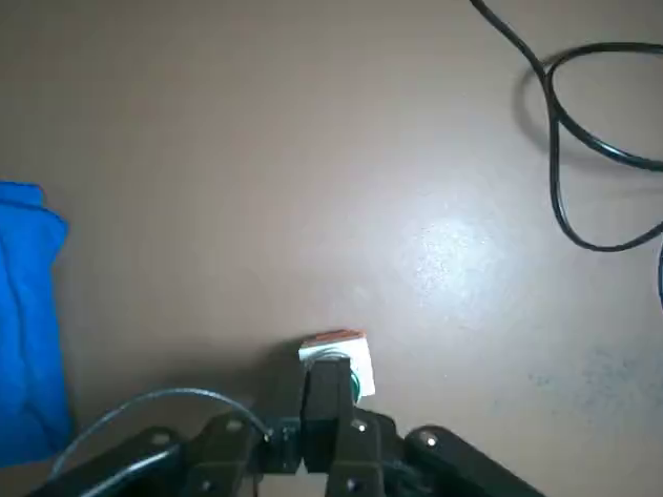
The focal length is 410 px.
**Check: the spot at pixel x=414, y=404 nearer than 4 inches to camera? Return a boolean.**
false

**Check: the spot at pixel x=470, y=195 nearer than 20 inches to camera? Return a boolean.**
true

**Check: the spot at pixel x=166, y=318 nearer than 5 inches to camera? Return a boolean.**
false

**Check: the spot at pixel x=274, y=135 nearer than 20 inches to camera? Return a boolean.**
true

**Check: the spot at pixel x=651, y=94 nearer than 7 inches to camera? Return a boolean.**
false

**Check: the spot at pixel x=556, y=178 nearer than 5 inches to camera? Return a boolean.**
false

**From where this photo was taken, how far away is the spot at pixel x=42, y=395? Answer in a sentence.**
The z-distance from the camera to the spot at pixel x=42, y=395 is 9.9 inches.

